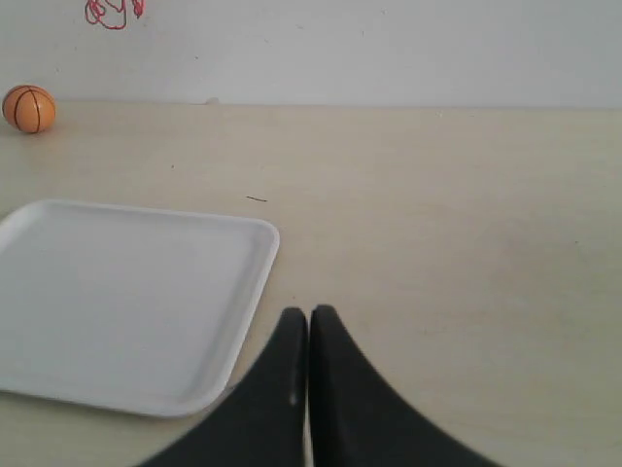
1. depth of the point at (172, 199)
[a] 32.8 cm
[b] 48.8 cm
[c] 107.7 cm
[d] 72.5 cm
[b]
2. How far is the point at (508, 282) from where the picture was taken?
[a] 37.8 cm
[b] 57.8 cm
[a]
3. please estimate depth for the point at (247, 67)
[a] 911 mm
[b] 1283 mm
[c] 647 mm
[c]
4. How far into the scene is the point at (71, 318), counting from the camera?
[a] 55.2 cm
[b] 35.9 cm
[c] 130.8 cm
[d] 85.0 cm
[b]
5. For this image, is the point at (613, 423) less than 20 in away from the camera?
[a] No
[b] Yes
[b]
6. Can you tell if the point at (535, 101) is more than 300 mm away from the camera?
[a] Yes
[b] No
[a]
